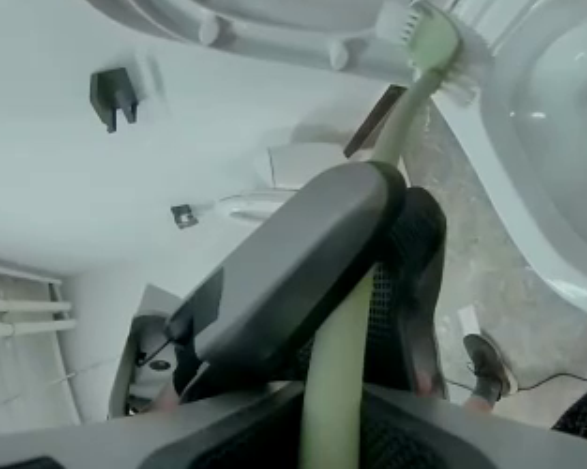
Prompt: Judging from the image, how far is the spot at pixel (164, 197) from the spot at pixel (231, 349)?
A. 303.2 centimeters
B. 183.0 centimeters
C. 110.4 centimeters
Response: B

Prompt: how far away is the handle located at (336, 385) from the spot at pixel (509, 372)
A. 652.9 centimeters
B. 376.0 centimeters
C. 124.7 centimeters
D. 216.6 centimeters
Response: C

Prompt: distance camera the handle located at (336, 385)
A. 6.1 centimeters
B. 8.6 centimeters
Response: B

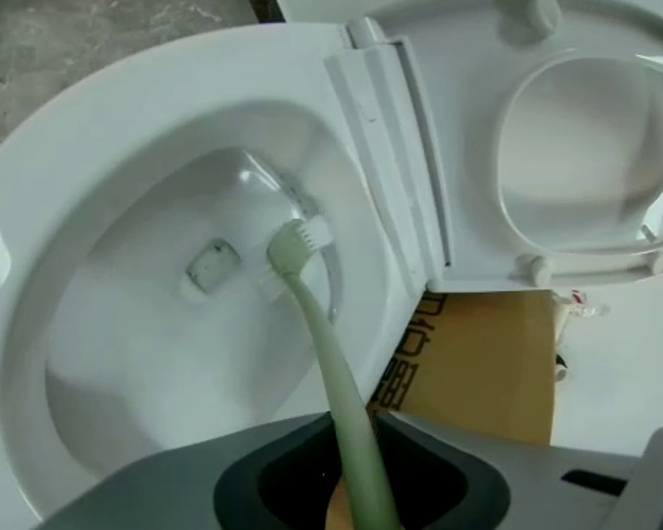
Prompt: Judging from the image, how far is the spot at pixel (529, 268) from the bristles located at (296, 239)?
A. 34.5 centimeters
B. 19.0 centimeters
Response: A

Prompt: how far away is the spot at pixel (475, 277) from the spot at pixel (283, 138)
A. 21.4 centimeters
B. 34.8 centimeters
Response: B

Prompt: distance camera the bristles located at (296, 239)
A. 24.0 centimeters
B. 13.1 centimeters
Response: A

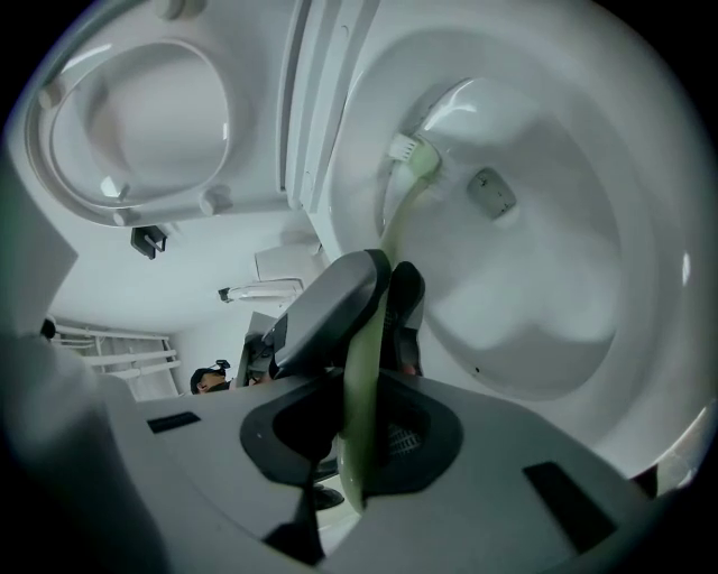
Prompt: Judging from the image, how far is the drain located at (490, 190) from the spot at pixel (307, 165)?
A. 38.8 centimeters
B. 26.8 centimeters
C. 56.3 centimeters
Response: A

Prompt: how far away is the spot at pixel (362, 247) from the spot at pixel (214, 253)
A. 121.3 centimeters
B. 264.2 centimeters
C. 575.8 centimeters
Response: A

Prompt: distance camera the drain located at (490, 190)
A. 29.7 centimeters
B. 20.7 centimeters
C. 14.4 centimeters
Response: A

